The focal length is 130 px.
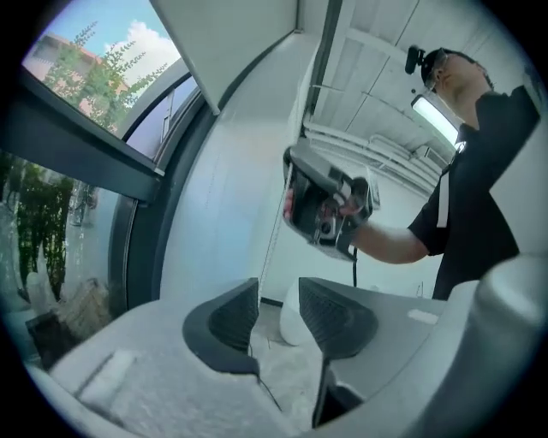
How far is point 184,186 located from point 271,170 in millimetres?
243

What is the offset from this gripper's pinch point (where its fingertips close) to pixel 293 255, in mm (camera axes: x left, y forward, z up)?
(-245, 1577, -467)

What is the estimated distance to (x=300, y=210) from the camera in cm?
20.7

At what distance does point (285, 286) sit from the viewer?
1645 mm

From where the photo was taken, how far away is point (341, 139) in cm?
156.0

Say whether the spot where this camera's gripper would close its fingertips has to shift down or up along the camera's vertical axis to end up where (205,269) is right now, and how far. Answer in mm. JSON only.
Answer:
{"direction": "down", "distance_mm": 76}

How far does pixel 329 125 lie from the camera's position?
1.693 meters

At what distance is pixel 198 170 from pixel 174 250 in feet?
0.745

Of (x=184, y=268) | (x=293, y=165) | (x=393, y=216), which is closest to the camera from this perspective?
(x=293, y=165)

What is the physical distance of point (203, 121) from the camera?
0.994 ft

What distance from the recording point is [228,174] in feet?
1.019

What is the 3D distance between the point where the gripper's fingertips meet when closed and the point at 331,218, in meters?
0.120

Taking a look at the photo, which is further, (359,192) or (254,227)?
(254,227)

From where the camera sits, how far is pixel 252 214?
0.295 m

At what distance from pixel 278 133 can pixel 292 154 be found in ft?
0.734

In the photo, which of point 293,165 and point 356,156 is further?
point 356,156

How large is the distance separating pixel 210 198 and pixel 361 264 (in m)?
2.111

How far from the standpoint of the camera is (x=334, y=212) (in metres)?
0.189

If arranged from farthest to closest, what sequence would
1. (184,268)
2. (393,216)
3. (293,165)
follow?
1. (393,216)
2. (184,268)
3. (293,165)

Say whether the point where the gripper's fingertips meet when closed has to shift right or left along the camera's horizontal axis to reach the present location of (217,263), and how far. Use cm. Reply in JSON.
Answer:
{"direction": "left", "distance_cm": 14.5}

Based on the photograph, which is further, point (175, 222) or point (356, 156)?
point (356, 156)

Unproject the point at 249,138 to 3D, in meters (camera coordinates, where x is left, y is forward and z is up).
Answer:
(0.069, 0.321, 0.217)

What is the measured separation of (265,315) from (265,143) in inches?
71.07

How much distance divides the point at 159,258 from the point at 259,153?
15.56 inches

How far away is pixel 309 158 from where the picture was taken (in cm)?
15.0

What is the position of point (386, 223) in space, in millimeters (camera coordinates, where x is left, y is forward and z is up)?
(-1837, 1730, -114)

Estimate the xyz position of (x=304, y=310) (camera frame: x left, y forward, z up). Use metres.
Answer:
(-0.024, 0.091, -0.077)
